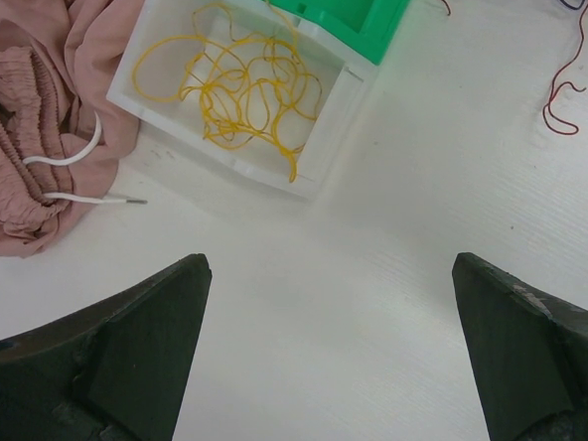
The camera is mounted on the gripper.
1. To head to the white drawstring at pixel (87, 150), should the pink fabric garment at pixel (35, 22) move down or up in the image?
down
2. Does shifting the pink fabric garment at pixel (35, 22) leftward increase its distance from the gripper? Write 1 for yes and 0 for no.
1
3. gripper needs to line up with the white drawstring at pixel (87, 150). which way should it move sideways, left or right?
left
